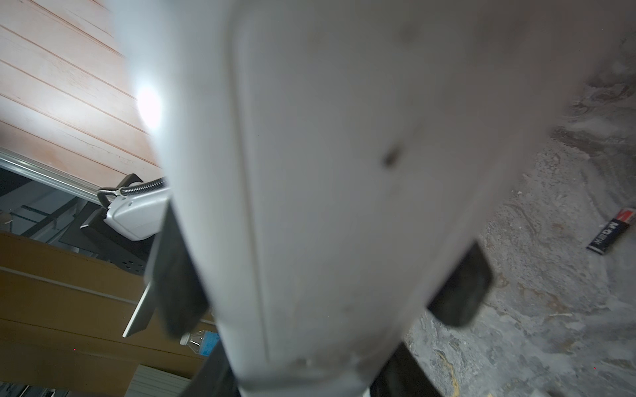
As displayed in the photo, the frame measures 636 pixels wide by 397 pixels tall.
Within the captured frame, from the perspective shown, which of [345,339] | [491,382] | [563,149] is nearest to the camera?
[345,339]

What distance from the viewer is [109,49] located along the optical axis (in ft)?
1.60

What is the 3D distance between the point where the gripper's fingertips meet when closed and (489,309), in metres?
0.27

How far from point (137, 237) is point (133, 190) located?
0.190 ft

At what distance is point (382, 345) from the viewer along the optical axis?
5.5 centimetres

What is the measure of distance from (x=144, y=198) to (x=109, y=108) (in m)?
0.45

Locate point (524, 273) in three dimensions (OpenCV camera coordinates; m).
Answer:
(0.233, 0.077, 0.233)

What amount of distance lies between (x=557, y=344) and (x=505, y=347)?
0.04m

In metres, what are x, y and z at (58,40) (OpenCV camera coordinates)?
(-0.522, -0.312, 0.473)

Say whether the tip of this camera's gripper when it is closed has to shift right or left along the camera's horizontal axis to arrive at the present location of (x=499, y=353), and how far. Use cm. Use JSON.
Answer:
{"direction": "right", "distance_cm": 20.1}

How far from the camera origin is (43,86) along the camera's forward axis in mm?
511

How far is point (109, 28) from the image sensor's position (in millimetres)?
471

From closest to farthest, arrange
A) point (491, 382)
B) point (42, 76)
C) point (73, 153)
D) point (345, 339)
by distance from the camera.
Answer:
point (345, 339), point (491, 382), point (42, 76), point (73, 153)

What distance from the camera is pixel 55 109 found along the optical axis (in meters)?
0.53

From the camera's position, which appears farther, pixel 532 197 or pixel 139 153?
pixel 139 153

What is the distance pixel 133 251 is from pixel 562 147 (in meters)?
0.53

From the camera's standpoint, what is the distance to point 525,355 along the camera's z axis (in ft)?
0.69

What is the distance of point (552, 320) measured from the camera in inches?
8.03

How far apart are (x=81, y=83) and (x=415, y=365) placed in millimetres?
763

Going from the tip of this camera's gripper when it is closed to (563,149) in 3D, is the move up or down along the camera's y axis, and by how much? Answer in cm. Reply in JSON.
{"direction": "up", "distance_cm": 9.8}

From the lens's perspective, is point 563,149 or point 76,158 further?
point 76,158

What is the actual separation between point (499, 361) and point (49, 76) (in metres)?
0.92

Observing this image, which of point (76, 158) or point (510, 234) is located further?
point (76, 158)

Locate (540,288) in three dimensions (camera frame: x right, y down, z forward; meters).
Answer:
(0.234, 0.086, 0.218)

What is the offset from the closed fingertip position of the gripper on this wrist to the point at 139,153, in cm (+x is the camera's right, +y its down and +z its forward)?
(-44.1, -15.6, 50.7)

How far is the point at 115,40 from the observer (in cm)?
48.1

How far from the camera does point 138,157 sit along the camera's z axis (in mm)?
607
